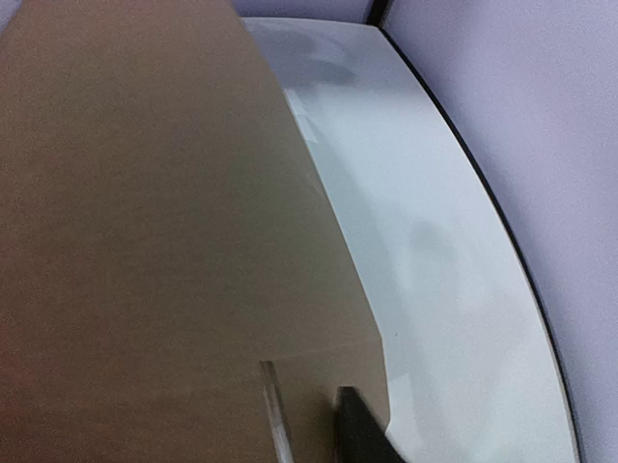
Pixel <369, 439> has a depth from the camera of 63 millimetres.
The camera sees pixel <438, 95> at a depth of 501 millimetres.
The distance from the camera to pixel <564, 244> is 317 millimetres.
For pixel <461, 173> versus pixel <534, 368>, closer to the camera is pixel <534, 368>.
